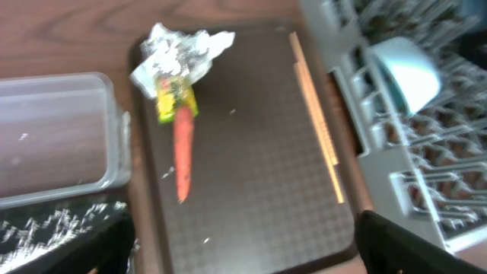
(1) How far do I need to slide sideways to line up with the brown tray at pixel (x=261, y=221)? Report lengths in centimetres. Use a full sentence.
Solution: Centering the tool tip on the brown tray at pixel (x=261, y=221) calls for a sideways translation of 2.3 cm to the right.
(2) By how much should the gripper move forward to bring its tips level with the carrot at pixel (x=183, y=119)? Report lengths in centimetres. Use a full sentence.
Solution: The along-axis distance from the fingertips to the carrot at pixel (x=183, y=119) works out to 25.6 cm.
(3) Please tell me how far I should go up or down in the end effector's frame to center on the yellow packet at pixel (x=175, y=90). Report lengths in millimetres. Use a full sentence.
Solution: The TCP, moving up or down in the tool frame to center on the yellow packet at pixel (x=175, y=90), needs to go 29 mm down.
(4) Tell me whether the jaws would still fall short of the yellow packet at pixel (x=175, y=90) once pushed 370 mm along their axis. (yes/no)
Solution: no
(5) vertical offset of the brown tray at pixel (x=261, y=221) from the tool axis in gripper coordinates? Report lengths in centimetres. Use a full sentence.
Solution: In the tool frame, the vertical correction needed to align with the brown tray at pixel (x=261, y=221) is 19.4 cm down.
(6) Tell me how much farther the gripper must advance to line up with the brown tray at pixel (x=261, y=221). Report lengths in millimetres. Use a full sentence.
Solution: The gripper's remaining advance to be level with the brown tray at pixel (x=261, y=221) is 197 mm.
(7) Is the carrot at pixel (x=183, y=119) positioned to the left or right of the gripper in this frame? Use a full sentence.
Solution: Relative to my fingers, the carrot at pixel (x=183, y=119) is on my left.
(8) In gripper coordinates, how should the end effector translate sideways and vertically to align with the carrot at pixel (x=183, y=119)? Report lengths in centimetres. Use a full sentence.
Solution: To line the gripper up with the carrot at pixel (x=183, y=119) in its own frame, it should move 8.7 cm to the left and 6.0 cm down.
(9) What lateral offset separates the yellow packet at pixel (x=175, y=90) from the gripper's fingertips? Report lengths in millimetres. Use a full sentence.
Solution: Relative to the jaws, the side-to-side position of the yellow packet at pixel (x=175, y=90) is 105 mm to the left.
